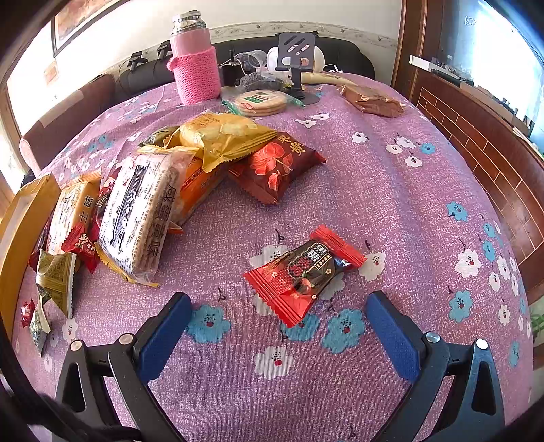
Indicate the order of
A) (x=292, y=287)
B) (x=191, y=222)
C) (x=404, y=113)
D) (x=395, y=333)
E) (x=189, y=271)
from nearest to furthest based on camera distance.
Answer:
(x=395, y=333) → (x=292, y=287) → (x=189, y=271) → (x=191, y=222) → (x=404, y=113)

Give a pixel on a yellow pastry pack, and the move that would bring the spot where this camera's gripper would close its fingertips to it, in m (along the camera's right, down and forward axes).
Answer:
[220,135], offset (-0.041, -0.105, 0.001)

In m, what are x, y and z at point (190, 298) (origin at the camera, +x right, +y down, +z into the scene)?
(-0.053, 0.039, 0.115)

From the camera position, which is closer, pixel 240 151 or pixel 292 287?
pixel 292 287

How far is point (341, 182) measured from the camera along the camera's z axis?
0.163 m

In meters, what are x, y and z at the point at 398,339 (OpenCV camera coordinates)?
(0.050, 0.043, 0.068)

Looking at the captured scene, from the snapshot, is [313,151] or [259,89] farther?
[259,89]

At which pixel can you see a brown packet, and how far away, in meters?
[371,100], 0.234 meters

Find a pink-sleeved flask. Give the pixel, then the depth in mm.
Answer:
(195, 68), 241 mm

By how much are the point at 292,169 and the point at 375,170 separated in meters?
0.077

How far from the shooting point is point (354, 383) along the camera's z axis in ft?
0.269

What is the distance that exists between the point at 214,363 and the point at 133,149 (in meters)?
0.273

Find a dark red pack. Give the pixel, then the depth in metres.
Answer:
[279,163], 0.142 metres

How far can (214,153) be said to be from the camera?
0.127 m

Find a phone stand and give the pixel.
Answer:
(294, 51)

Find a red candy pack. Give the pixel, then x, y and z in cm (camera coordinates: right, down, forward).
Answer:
[302,272], at (1.3, 2.0, 10.7)

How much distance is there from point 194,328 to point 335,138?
0.214 m

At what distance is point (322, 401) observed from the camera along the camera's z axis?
0.078 m

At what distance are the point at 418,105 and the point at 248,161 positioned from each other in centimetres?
125.1

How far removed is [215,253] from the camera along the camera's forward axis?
0.132 meters

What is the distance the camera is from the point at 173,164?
0.110m

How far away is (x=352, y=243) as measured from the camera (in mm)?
132

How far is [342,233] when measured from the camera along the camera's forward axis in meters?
0.136
